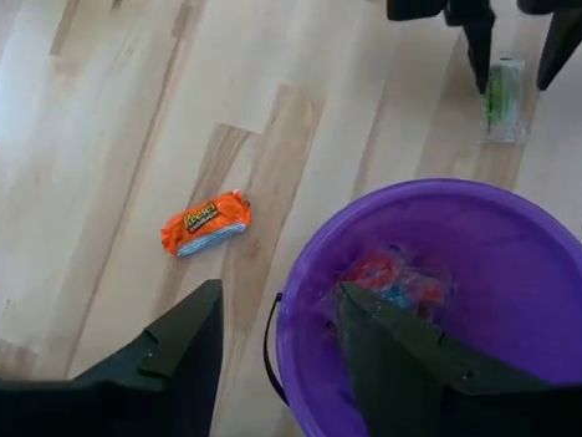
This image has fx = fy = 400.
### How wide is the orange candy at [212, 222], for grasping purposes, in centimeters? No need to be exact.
about 4 centimeters

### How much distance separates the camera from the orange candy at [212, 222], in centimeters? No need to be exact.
about 34 centimeters

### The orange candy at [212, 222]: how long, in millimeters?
about 79 millimeters

